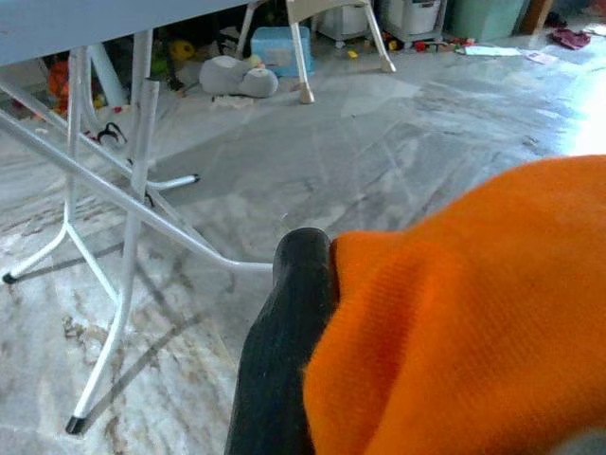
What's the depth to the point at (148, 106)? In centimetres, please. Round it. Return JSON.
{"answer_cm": 61}
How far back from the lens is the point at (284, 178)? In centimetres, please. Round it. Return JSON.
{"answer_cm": 123}
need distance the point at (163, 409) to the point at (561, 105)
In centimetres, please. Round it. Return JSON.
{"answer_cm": 174}
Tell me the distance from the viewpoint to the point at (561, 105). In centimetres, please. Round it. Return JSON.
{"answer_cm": 153}
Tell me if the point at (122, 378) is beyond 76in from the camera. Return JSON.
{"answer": false}
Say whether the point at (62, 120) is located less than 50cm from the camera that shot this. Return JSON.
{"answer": false}
